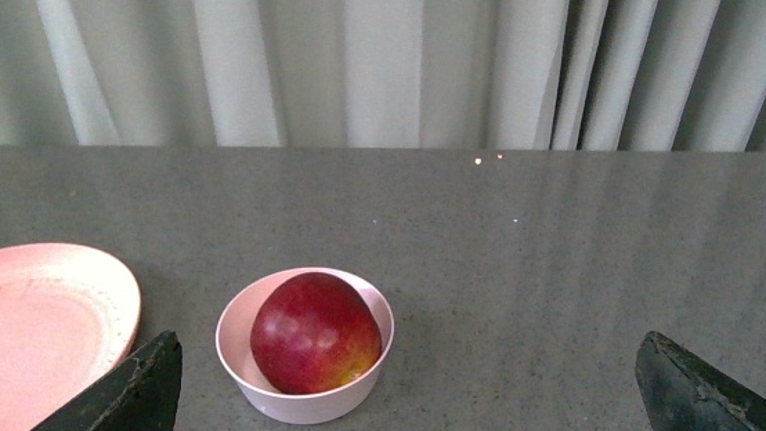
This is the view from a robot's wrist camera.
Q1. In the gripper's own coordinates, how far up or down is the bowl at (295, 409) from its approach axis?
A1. Down by 208mm

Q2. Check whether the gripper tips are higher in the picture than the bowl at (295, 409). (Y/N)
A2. Y

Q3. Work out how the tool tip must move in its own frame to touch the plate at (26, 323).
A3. Left by 282mm / down by 222mm / forward by 265mm

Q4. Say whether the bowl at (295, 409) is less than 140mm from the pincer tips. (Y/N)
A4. N

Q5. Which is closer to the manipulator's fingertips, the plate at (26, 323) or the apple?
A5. The apple

